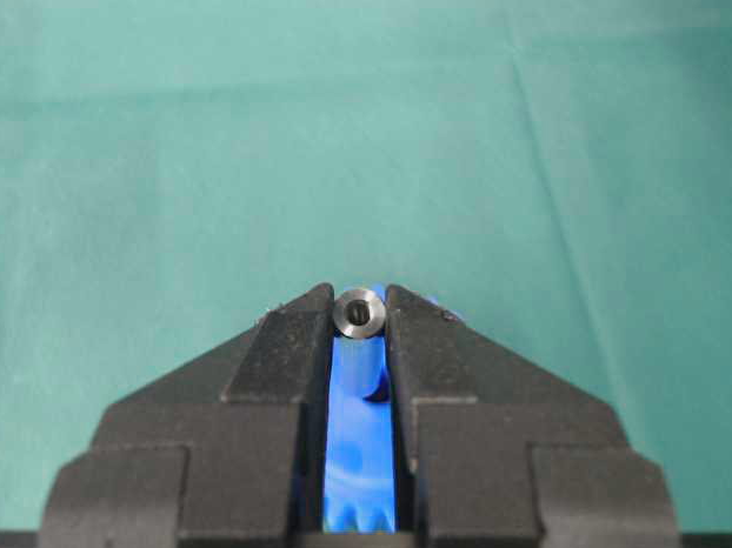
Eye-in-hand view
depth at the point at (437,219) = 30.9 cm
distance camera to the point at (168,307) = 29.0 cm
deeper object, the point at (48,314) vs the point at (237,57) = the point at (237,57)
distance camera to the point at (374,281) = 29.6 cm
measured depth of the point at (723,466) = 26.2 cm
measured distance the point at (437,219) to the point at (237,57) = 12.3 cm
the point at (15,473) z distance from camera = 26.1 cm
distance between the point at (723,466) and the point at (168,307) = 20.6 cm
